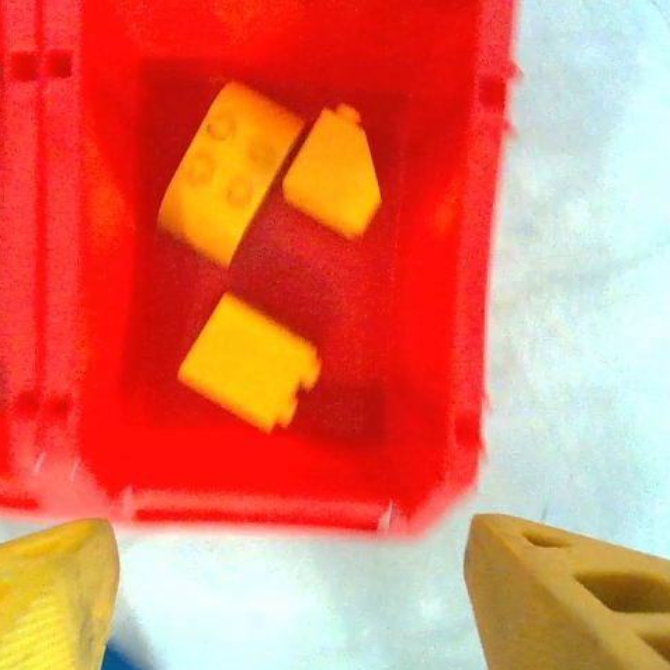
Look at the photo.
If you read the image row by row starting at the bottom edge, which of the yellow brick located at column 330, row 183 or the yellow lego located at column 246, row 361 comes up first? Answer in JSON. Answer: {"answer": "the yellow lego"}
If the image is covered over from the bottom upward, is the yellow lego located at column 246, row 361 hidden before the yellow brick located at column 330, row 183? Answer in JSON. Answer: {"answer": "yes"}
